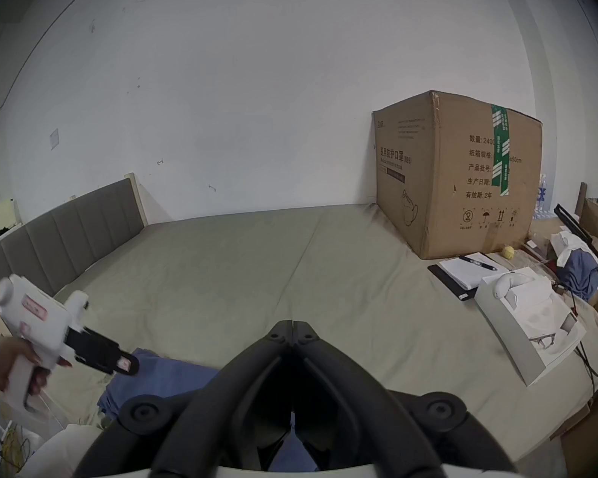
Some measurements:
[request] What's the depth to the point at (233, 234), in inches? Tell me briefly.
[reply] Estimated at 36.2 in.
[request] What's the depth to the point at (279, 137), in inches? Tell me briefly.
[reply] Estimated at 40.4 in.
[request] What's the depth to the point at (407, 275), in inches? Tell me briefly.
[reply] Estimated at 21.3 in.
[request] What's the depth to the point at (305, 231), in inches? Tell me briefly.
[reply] Estimated at 34.2 in.
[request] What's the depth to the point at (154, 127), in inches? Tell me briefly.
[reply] Estimated at 38.9 in.
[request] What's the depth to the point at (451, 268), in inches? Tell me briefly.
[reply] Estimated at 20.4 in.
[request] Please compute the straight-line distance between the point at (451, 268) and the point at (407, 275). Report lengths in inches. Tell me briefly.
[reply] roughly 5.6 in
